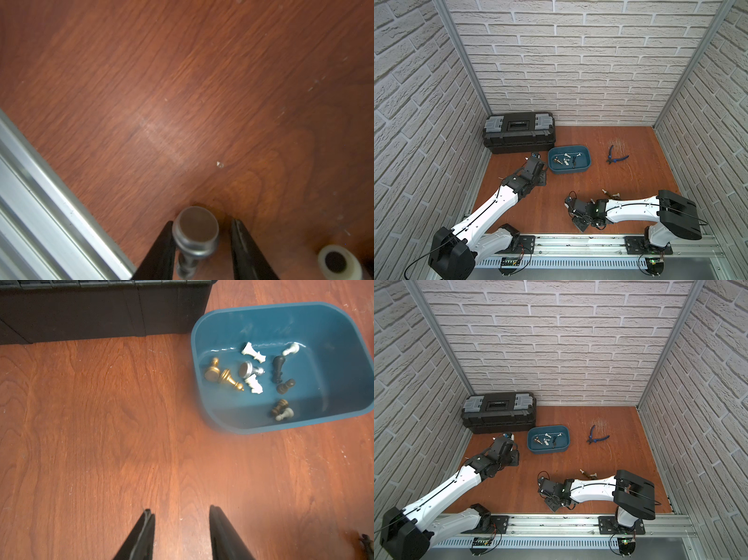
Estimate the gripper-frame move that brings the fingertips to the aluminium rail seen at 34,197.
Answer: Relative to the jaws and in their own frame, the aluminium rail seen at 34,197 is 118 mm to the left, 6 mm up and 18 mm forward.
